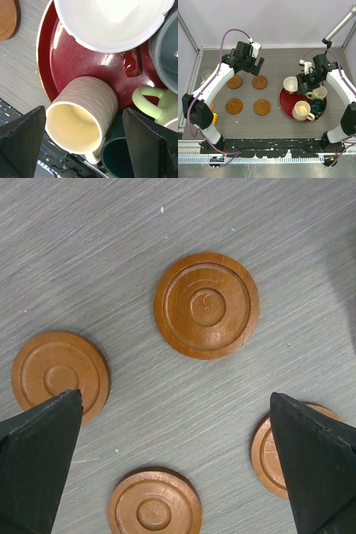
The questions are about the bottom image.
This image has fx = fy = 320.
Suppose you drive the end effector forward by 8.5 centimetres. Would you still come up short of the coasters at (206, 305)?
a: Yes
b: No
a
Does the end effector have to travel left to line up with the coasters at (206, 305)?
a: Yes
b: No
b
